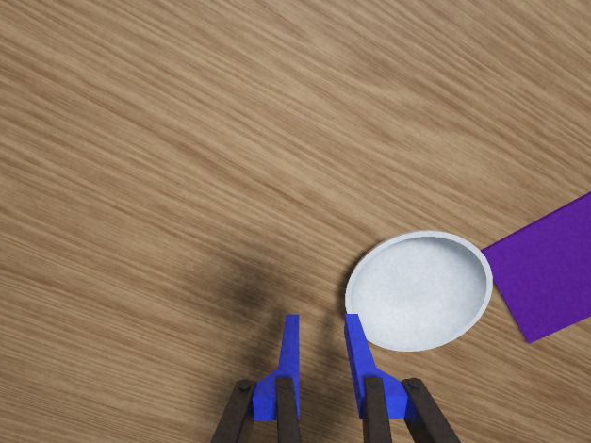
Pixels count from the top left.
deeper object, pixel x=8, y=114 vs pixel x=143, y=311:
Pixel x=143, y=311
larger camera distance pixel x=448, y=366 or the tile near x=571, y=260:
Pixel x=448, y=366
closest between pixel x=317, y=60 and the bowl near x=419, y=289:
Pixel x=317, y=60
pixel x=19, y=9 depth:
16 centimetres
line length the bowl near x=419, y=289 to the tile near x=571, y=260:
9 centimetres
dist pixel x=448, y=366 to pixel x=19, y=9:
31 centimetres
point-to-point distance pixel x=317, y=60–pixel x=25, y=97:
14 centimetres
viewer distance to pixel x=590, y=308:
21 centimetres
